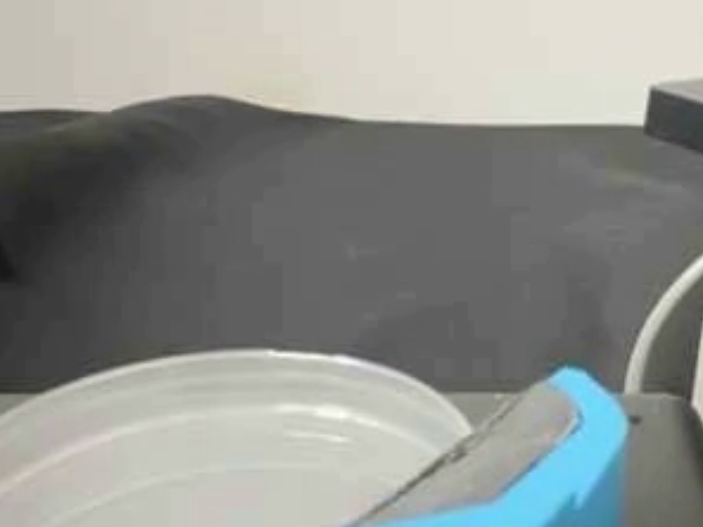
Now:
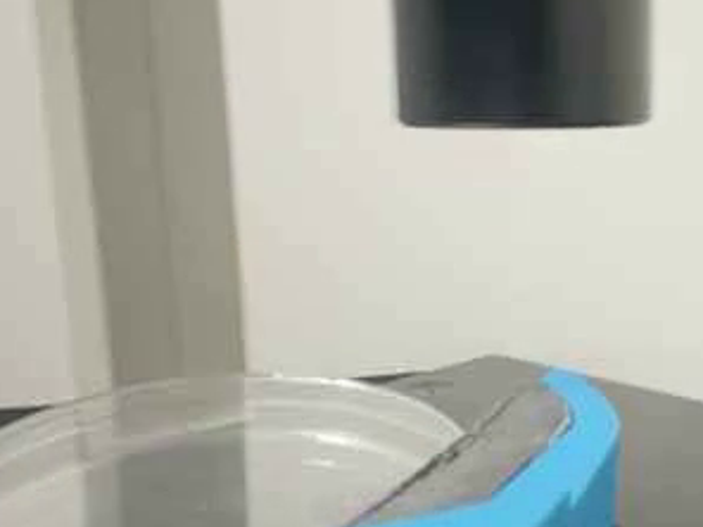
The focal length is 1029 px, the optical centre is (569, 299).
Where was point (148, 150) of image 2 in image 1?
out of view
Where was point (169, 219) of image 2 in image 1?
out of view
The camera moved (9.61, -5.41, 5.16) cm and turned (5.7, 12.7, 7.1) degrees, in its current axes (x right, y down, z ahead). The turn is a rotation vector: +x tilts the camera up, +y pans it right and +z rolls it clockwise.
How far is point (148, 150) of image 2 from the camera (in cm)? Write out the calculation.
Match in image 1: out of view, so can't triangulate
Depth by eye ~ 26.4 cm
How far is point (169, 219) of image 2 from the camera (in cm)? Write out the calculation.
Match in image 1: out of view, so can't triangulate
Depth by eye ~ 27.1 cm
